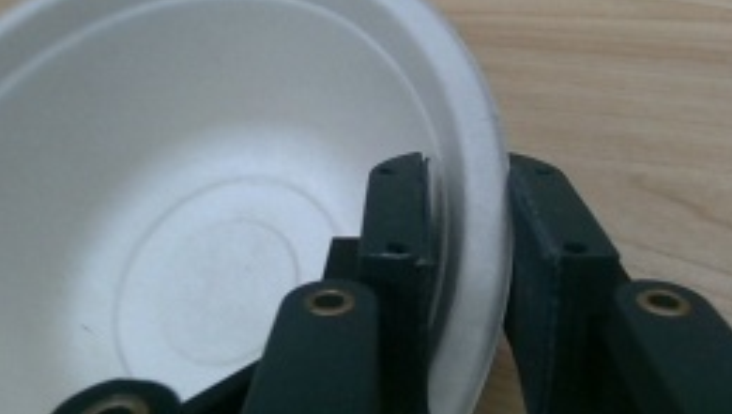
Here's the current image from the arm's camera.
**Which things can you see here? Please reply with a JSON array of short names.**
["white bowl", "black gripper", "wood-grain surface"]

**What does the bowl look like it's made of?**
Molded paper pulp

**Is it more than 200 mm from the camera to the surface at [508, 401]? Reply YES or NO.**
NO.

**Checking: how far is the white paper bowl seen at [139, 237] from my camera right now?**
167 mm.

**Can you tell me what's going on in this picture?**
A black gripper has its two fingers on either side of the rim of a white bowl on a wood-grain surface.

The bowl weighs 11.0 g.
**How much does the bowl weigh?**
11.0 g

